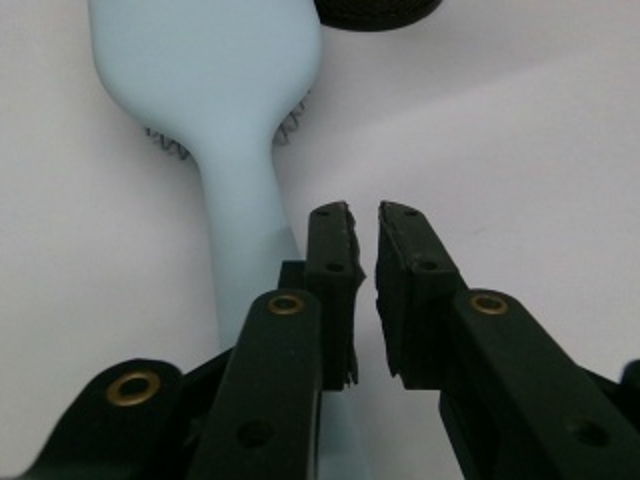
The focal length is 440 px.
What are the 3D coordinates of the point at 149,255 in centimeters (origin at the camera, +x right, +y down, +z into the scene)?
(-5.4, 0.5, 14.0)

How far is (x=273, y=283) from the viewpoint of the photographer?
95 mm

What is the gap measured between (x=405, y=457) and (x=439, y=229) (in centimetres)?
7.1

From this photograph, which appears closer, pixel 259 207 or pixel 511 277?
pixel 259 207

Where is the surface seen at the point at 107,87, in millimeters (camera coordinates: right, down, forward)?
(-58, -41, 119)

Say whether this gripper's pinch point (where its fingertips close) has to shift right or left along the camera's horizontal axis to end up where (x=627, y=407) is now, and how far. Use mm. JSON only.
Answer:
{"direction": "right", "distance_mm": 29}

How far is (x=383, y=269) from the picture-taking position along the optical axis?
9.2 cm

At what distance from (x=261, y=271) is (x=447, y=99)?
0.12m

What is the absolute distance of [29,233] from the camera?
142 millimetres

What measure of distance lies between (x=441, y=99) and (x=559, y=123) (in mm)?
47

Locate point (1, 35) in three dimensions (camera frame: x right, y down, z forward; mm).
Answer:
(-130, -84, 180)

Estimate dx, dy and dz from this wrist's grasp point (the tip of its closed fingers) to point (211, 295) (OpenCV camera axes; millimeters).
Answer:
(-47, 15, 24)

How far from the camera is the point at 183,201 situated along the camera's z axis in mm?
148

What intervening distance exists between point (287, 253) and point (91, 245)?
7.8cm

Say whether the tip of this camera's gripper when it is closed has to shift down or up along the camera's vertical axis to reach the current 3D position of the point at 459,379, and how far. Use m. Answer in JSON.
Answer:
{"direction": "down", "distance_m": 0.022}

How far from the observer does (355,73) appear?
17.6 cm

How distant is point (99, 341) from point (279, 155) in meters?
0.08

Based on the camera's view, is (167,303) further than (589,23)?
No

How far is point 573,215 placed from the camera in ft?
0.49

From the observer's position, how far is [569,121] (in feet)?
0.55

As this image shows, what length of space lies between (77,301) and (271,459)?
0.11 metres

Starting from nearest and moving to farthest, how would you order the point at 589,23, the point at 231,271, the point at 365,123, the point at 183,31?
the point at 231,271, the point at 183,31, the point at 365,123, the point at 589,23

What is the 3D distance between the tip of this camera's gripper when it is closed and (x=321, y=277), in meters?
0.04

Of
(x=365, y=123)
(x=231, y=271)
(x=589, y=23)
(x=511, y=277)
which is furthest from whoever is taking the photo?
(x=589, y=23)

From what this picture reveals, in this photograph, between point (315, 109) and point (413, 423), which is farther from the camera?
point (315, 109)

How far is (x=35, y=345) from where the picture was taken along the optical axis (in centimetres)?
12.7

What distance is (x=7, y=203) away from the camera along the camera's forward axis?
14.6cm
